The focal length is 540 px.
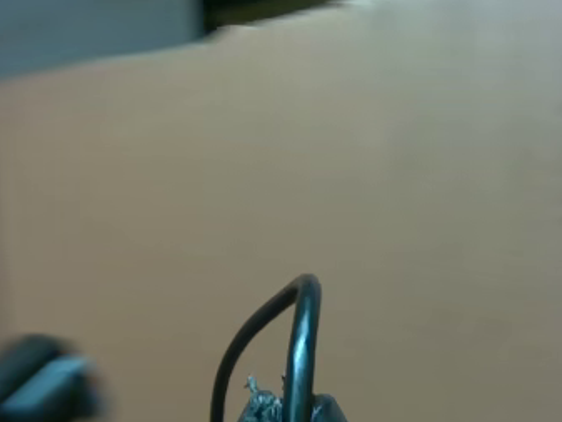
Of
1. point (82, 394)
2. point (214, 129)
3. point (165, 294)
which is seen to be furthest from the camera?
point (165, 294)

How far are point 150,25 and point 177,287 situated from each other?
2018mm

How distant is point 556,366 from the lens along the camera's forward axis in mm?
493

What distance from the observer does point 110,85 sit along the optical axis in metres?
0.806

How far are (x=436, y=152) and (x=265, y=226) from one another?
0.751 feet

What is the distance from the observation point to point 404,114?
55.8 cm

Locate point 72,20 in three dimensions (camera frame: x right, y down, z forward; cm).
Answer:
(-105.1, -96.0, 279.2)

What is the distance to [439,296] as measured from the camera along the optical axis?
0.552m

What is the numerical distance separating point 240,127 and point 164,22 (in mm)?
1966

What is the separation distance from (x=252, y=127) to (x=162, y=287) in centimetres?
27.3

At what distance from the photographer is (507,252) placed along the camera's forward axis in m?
0.509

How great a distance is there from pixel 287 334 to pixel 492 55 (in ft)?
1.271

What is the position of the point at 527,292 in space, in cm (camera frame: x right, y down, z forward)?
(23.5, 7.8, 50.2)

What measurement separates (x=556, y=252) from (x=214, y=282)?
420 millimetres

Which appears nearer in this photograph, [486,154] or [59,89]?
[486,154]

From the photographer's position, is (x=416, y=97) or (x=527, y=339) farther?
(x=416, y=97)

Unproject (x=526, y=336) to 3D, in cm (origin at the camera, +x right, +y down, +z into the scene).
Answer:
(23.5, 12.0, 50.6)

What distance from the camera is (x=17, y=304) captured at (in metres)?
0.991

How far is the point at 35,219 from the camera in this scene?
939mm

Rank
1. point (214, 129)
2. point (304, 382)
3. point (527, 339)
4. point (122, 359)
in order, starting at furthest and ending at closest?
point (122, 359), point (214, 129), point (527, 339), point (304, 382)

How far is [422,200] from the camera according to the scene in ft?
1.813

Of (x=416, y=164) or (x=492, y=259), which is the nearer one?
(x=492, y=259)

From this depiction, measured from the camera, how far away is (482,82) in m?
0.510
